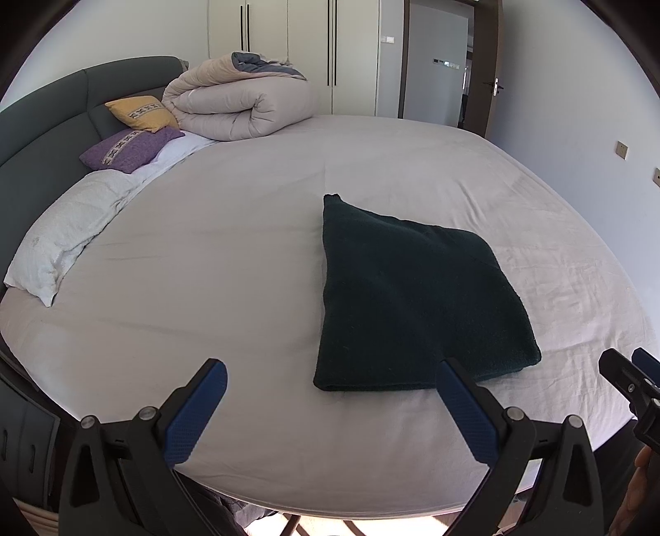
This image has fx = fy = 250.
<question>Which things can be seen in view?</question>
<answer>Bed, headboard, cushions, white pillow, rolled duvet, dark cloth, wardrobe, door, gripper jaws</answer>
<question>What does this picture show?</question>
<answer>A bedroom seen from a gripper's camera, with a dark folded cloth lying on a large bed and bedding piled near the headboard.</answer>
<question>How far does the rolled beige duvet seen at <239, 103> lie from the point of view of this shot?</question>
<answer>0.848 m</answer>
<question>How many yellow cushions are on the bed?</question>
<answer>There is one yellow cushion on the bed.</answer>
